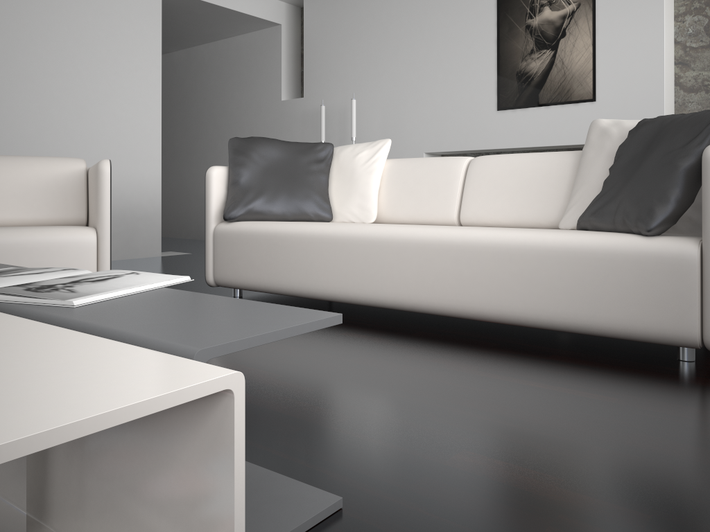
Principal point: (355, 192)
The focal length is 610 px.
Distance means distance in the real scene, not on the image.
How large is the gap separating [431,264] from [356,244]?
36cm

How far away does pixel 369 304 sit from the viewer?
247cm

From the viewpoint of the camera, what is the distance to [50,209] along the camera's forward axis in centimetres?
288

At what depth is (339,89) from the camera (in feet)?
18.9

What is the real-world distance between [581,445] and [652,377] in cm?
59

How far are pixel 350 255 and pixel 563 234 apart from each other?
86cm

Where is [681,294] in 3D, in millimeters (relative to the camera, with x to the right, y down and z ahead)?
(955, 297, 1788)

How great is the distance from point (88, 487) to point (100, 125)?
430 centimetres

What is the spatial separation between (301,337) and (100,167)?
42.4 inches

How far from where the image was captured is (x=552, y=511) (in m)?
0.98

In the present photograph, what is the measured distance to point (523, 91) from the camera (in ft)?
15.1

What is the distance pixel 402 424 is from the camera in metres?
1.35

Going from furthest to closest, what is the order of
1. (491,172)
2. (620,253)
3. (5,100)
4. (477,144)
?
(477,144) → (5,100) → (491,172) → (620,253)

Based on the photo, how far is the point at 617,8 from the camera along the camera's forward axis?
418cm

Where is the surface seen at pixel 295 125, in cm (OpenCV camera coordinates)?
(-60, -68, 612)

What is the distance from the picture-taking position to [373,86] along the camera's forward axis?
18.0ft

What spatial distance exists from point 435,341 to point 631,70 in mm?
2882

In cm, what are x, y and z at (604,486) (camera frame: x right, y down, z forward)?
(43, 51, 106)

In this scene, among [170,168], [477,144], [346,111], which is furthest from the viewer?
[170,168]

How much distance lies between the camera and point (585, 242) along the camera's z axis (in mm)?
1959

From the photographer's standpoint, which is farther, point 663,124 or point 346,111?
point 346,111

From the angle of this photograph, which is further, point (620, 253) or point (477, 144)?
point (477, 144)

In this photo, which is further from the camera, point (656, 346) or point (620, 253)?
point (656, 346)
